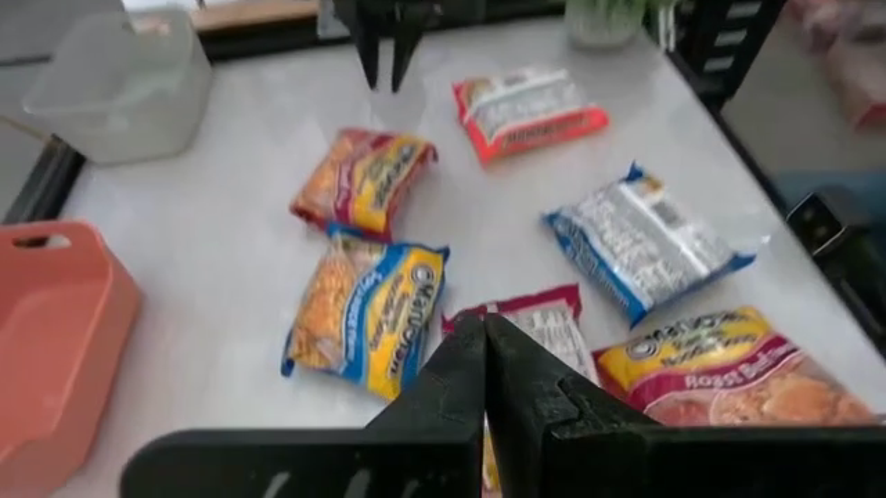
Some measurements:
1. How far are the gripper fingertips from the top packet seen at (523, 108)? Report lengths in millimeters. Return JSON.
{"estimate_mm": 402}
